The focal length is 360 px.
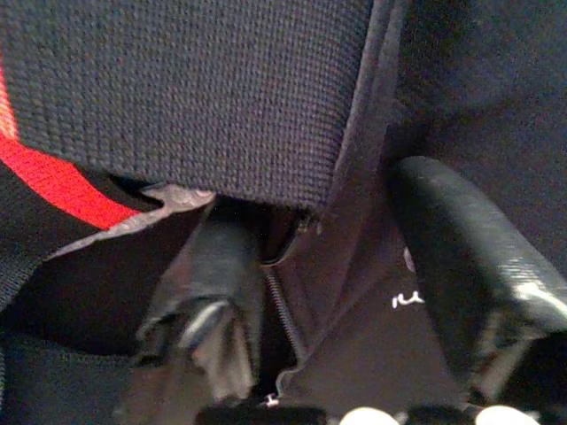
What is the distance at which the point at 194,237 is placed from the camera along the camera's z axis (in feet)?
0.212

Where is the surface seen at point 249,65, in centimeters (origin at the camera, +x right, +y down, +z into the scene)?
(-0.6, -2.5, 6.0)

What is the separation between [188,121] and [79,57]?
19 mm

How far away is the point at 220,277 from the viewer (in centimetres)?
6.1

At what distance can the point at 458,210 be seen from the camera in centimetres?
6.8

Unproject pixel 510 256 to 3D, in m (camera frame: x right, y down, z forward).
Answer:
(0.037, 0.007, 0.058)

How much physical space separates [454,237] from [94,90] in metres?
0.067

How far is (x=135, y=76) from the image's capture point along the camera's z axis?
0.192 feet

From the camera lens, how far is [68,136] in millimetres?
59

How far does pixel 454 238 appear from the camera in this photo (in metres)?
0.065

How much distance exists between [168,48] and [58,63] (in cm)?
1.8

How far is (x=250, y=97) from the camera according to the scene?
0.201 feet

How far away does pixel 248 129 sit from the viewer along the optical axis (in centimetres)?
6.2

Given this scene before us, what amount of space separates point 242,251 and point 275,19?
4.0cm

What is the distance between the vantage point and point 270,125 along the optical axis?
0.062 m

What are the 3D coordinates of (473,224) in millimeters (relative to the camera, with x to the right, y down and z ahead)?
(34, 2, 64)
